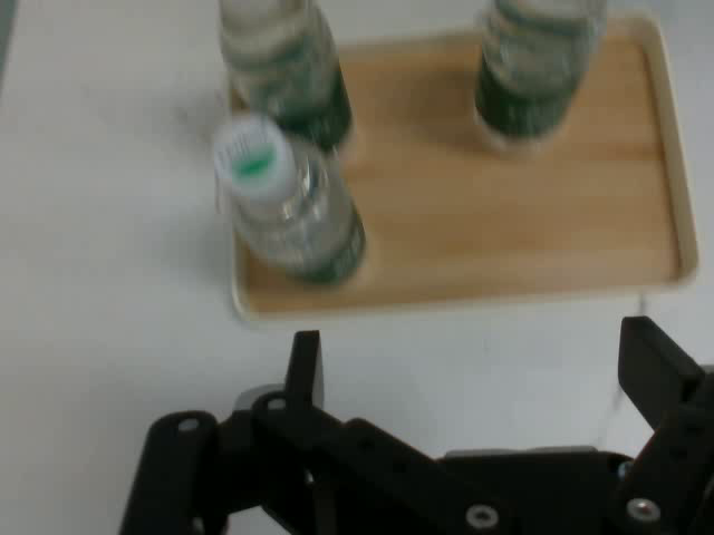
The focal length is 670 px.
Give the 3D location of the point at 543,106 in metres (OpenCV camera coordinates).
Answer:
(0.108, -0.093, 0.393)

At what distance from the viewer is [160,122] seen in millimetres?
478

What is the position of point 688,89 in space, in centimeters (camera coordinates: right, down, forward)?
(22.1, -11.9, 45.5)

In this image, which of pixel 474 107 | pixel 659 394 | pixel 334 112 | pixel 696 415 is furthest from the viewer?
pixel 474 107

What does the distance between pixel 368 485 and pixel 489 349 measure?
0.324 m

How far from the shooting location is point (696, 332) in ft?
1.351

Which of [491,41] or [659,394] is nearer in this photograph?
[659,394]

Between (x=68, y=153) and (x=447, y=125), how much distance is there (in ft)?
0.871

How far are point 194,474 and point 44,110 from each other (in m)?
0.448

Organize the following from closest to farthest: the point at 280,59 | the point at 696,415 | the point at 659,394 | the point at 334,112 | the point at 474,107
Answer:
the point at 696,415, the point at 659,394, the point at 280,59, the point at 334,112, the point at 474,107

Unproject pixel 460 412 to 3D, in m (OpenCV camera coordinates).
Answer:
(0.062, 0.089, 0.410)

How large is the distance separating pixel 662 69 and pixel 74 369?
0.433 m

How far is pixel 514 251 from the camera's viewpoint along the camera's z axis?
43.3cm

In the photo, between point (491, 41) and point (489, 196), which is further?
point (489, 196)

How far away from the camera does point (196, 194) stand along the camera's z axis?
461 millimetres

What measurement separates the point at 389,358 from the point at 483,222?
10.8 cm

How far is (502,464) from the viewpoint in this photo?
0.380 ft

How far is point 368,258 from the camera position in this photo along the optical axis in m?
0.440

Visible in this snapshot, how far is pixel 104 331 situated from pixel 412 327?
0.656 ft

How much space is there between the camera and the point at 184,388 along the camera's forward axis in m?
0.427

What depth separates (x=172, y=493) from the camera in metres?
0.109

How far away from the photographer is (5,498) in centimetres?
41.9
